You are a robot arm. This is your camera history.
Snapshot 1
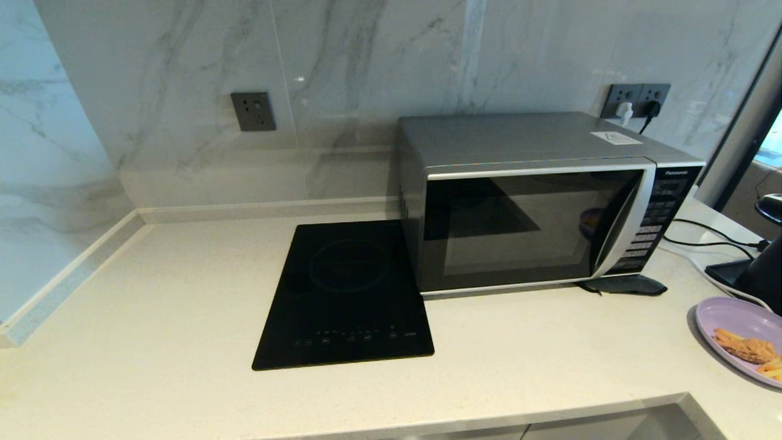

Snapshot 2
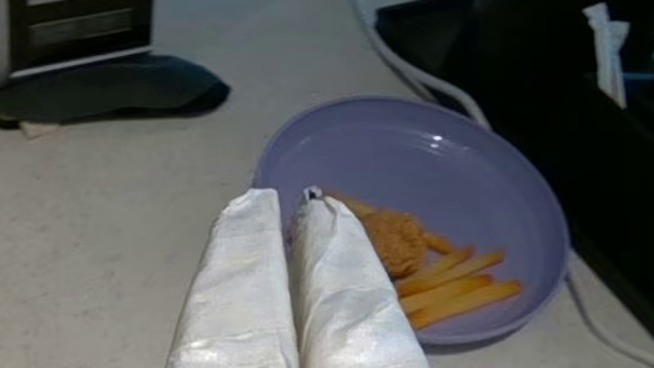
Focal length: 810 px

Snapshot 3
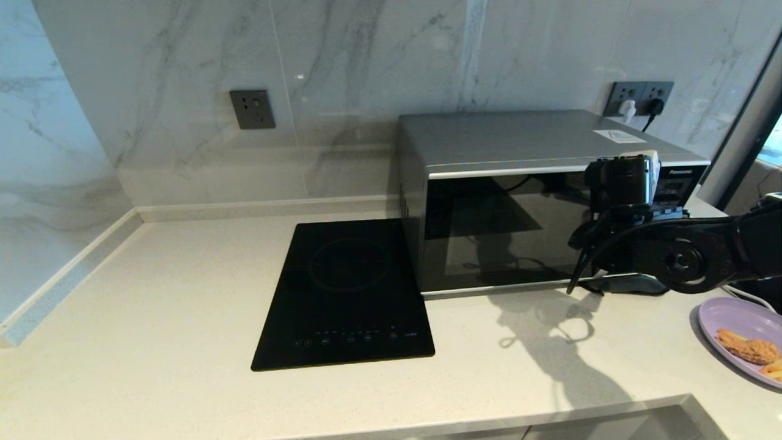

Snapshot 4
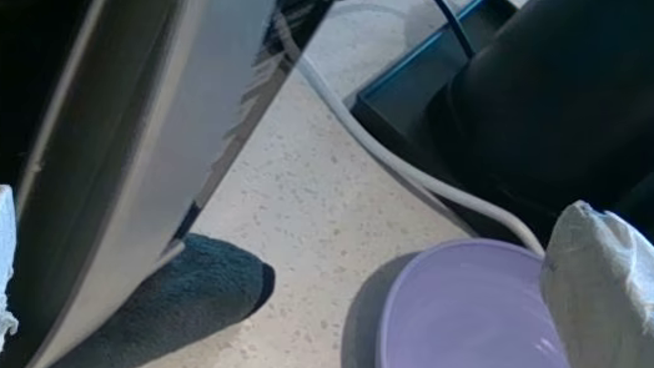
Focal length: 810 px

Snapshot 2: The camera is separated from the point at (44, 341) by 0.414 metres.
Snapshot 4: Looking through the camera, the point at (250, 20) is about 0.148 metres away.
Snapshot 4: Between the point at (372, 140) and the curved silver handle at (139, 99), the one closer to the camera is the curved silver handle at (139, 99).
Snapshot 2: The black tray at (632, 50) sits 0.559 metres from the camera.
